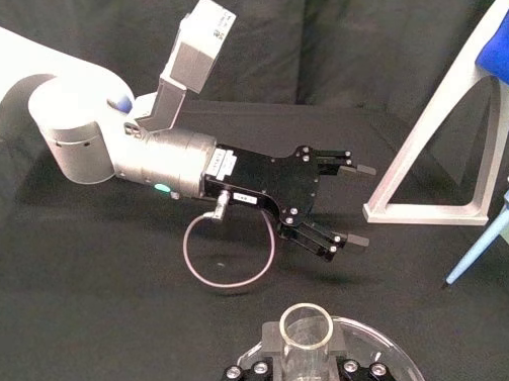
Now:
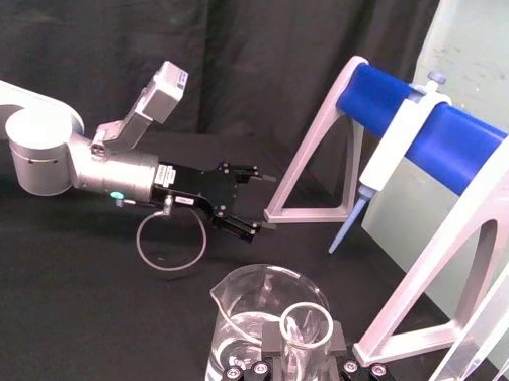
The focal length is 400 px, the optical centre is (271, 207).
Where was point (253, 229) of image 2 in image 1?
[334, 245]
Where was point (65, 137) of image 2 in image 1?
[95, 114]
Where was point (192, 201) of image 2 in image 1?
[255, 200]
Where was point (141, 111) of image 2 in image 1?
[168, 76]
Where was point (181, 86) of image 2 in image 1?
[221, 34]
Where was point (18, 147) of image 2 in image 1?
[43, 126]
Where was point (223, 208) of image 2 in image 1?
[294, 212]
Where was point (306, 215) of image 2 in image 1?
[419, 214]
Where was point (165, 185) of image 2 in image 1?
[220, 177]
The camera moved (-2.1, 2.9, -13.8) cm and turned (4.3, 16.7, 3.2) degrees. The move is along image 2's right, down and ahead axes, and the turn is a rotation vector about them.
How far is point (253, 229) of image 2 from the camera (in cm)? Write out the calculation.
Same point in image 1: (334, 245)
Lens distortion: small
With the camera's turn undone = (334, 245) rotated by (-4.3, -16.7, -3.2) degrees = (220, 275)
Shift in y = 275 - 229 = 46 px
Pixels from centre = 275 - 207 = 68 px
Depth = (focal length * move down - pixels from centre * move ahead) / shift = (400 * 2.9 - 68 * (-13.8)) / 46 = (1160 - (-938.4)) / 46 = 2098.4 / 46 = 45.6 cm
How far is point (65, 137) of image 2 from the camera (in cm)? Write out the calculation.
Same point in image 1: (95, 114)
Lens distortion: small
With the camera's turn undone = (95, 114) rotated by (-4.3, -16.7, -3.2) degrees = (-71, 145)
Shift in x = -71 - 65 = -136 px
Pixels from centre = -71 - 271 = -342 px
Depth = (focal length * move right - pixels from centre * move ahead) / shift = (400 * (-2.1) - (-342) * (-13.8)) / (-136) = (-840 - 4719.6) / (-136) = -5559.6 / (-136) = 40.9 cm
